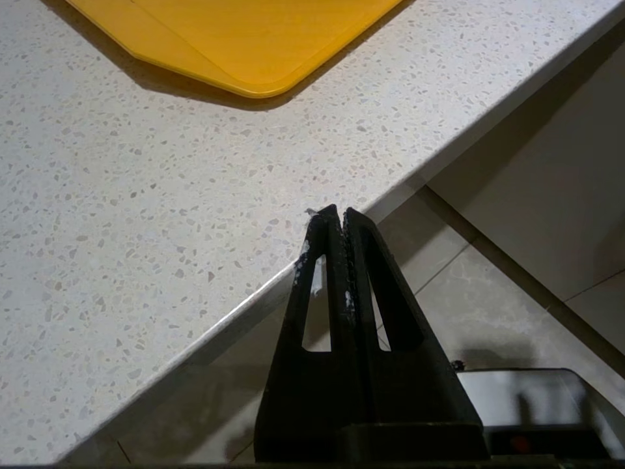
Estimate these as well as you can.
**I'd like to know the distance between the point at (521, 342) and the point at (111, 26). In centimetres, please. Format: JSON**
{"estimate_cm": 106.1}

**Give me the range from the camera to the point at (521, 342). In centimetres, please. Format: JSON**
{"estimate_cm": 101.7}

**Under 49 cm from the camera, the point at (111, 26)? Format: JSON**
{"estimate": true}

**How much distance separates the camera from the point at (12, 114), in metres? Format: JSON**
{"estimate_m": 0.244}

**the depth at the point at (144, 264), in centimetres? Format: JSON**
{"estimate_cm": 20.4}

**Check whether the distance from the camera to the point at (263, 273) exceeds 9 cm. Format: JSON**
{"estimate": true}

